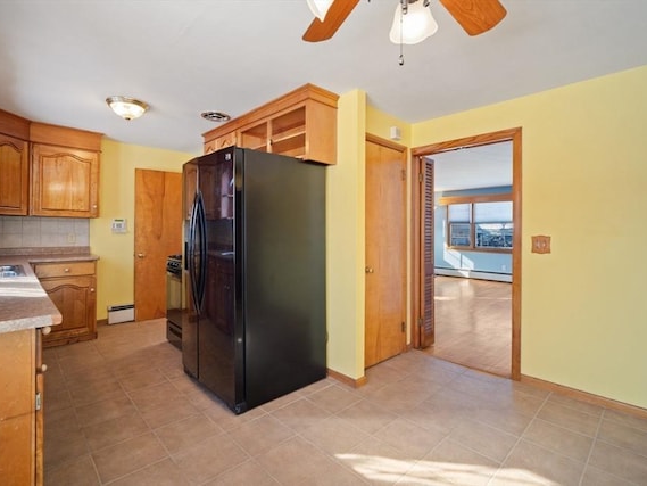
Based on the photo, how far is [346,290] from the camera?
8.78ft

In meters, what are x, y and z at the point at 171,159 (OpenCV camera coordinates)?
(-2.18, -1.19, 4.73)

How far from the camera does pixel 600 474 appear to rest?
1.65 metres

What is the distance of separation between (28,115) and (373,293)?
3.84m

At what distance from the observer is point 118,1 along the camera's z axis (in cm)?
163

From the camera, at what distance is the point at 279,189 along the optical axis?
97.1 inches

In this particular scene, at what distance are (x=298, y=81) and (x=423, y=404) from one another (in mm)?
2556

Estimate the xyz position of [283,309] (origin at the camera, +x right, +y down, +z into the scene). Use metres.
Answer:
(-0.30, 0.51, 2.49)

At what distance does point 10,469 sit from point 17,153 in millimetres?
3496

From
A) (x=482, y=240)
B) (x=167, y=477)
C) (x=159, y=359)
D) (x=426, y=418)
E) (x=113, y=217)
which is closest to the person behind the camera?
(x=167, y=477)

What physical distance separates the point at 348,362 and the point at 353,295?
559mm

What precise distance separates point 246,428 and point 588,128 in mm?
3172

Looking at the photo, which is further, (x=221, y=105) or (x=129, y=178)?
(x=129, y=178)

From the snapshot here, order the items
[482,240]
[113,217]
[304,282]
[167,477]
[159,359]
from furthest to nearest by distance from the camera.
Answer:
[482,240] → [113,217] → [159,359] → [304,282] → [167,477]

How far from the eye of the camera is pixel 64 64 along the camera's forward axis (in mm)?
2263

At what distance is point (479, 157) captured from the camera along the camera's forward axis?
502 centimetres

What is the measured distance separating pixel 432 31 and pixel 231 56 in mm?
1390

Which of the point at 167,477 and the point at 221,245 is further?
the point at 221,245

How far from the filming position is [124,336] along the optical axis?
3.85 m

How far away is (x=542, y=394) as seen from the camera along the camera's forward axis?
2.47 meters

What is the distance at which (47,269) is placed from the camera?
342 centimetres

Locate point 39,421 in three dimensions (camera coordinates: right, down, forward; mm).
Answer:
(-1063, 670, 1251)

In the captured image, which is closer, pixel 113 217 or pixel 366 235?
pixel 366 235
